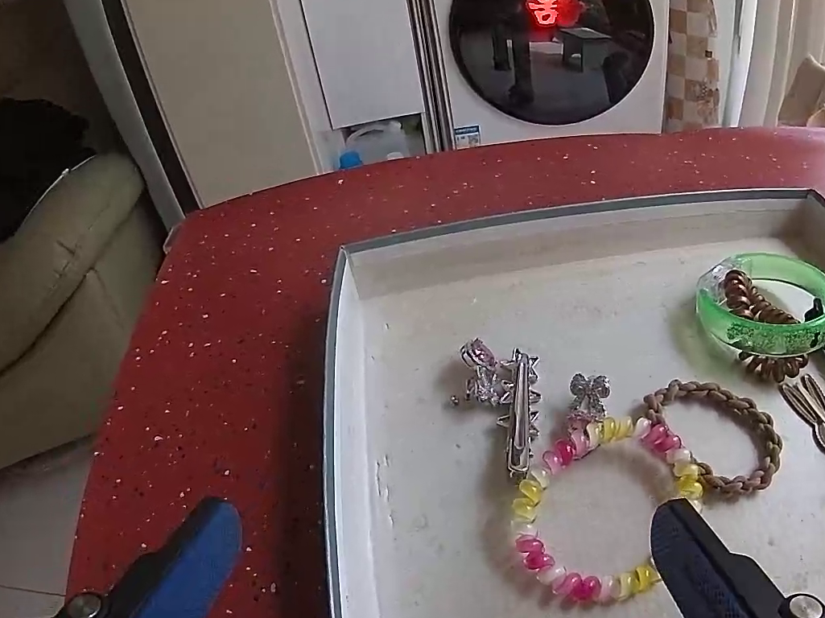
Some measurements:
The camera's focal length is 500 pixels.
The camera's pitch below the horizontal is 42 deg.
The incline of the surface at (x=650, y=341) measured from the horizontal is 0 deg.
